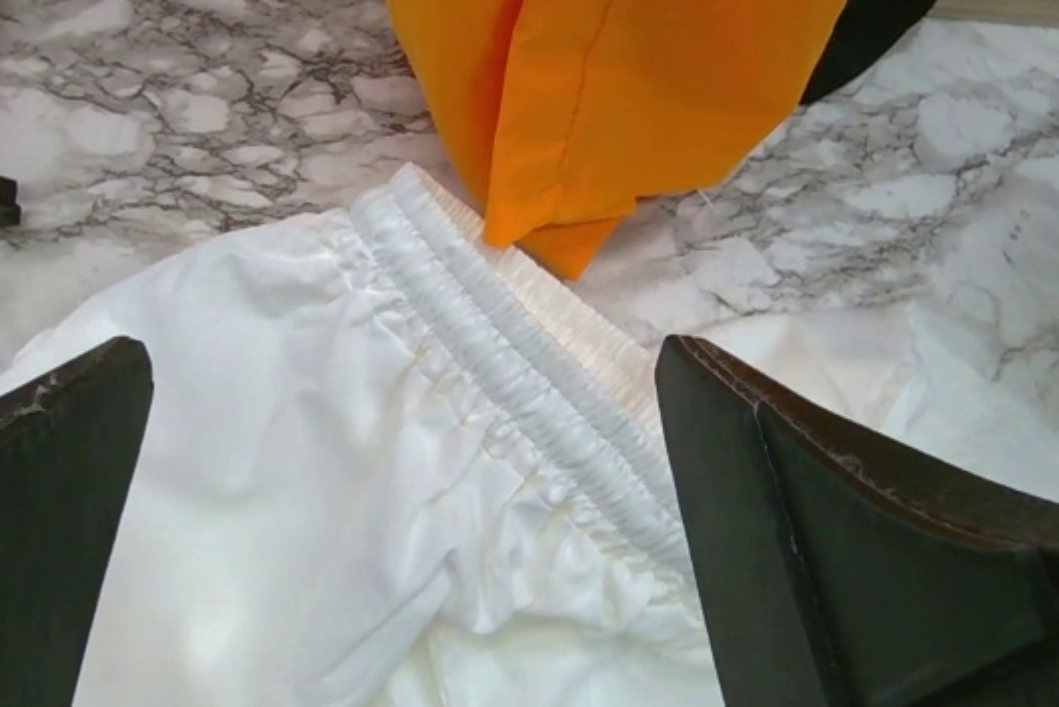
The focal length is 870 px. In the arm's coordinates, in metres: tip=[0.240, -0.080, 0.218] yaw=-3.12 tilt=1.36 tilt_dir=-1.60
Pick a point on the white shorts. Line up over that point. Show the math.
White shorts: pixel (397, 551)
Where the gripper would land: (316, 543)
Gap right in the image ≈ 0.021 m
Gap up in the image ≈ -0.011 m
Image right, in the arm's axes = (cos(yaw), sin(yaw)) = (cos(-3.12), sin(-3.12)) = (-1.000, -0.022)
Image up, in the arm's axes = (-sin(yaw), cos(yaw)) = (0.022, -1.000)
Move = gap right × image right + gap up × image up = 0.021 × (-1.000, -0.022) + (-0.011) × (0.022, -1.000) = (-0.021, 0.011) m
Target = tip + move = (0.240, -0.080) + (-0.021, 0.011) = (0.219, -0.069) m
Distance to move = √((-0.021)² + 0.011²) = 0.024 m
Lined up to begin with (within 0.02 m)? 0.024 ≥ 0.02, so no
